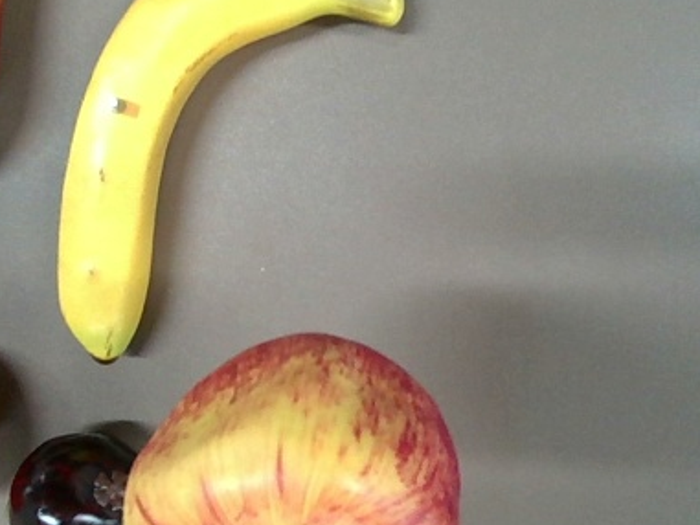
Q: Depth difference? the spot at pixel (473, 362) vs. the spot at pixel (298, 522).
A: Approximately 18.3 centimeters
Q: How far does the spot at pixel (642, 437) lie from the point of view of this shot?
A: Approximately 29.9 centimeters
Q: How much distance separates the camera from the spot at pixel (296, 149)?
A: Approximately 30.1 centimeters
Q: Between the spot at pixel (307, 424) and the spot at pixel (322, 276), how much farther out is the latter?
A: Approximately 18.1 centimeters
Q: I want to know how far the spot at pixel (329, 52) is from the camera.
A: Approximately 29.5 centimeters
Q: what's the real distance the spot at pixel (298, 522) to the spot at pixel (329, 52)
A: Approximately 21.8 centimeters
